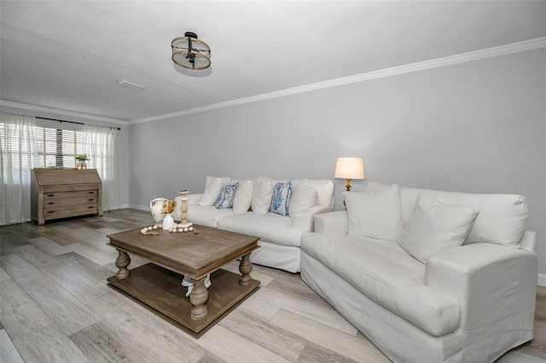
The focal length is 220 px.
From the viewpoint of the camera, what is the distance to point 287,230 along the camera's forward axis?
225cm

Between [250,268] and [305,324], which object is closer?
[305,324]

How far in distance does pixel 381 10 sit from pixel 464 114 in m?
1.51

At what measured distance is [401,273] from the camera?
128 cm

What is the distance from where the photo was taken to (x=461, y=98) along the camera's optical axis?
93.6 inches

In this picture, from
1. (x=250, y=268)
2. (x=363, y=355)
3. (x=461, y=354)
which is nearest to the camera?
(x=461, y=354)

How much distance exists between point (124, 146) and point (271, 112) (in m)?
4.49

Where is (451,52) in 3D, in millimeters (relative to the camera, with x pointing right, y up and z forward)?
(1881, 1360, 2307)

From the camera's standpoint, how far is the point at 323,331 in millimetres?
1455

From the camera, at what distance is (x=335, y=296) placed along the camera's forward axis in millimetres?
1636

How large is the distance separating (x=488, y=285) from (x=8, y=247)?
495 centimetres

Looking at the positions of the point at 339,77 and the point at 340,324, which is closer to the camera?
the point at 340,324

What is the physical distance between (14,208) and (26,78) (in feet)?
8.83

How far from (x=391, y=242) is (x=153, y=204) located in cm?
221

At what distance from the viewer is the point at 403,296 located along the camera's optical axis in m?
1.12

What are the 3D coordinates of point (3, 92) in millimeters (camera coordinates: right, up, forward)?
(-4351, 1441, 3543)

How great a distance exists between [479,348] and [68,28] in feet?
12.2

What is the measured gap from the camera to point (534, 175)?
2.10 meters

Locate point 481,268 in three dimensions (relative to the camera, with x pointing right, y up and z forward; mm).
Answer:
(1026, -430, 1078)

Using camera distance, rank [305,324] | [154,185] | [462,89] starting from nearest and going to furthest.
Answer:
1. [305,324]
2. [462,89]
3. [154,185]

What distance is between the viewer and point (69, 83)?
3.20 metres

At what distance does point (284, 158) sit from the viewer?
3570 millimetres

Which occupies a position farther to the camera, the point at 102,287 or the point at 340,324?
the point at 102,287
